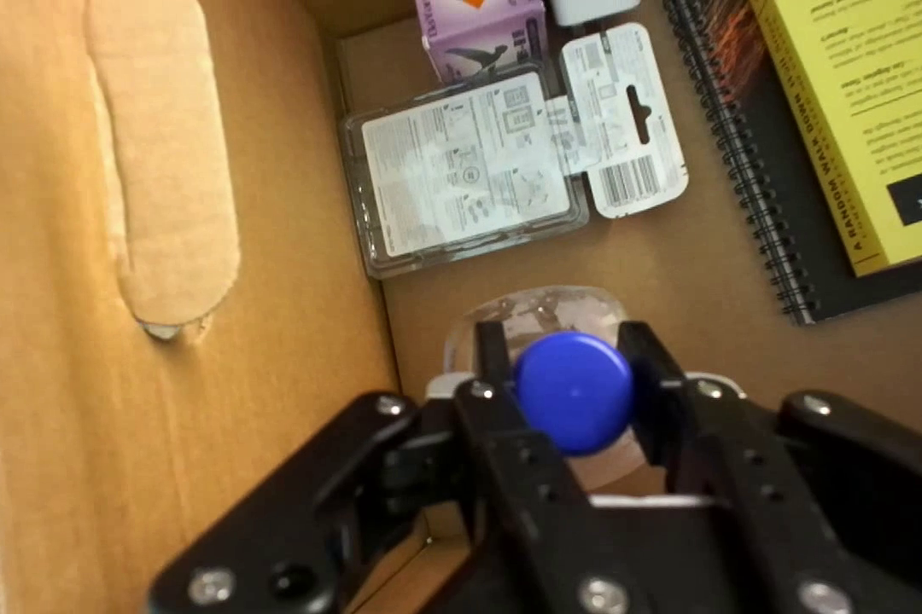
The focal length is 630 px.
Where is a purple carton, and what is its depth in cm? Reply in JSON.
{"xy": [484, 37], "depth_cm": 31.6}
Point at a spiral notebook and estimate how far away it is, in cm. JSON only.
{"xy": [808, 281], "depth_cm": 30.8}
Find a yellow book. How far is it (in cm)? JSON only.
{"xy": [918, 119], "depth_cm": 27.8}
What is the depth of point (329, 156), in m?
0.336
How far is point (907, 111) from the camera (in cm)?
27.9
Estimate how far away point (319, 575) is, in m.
0.083
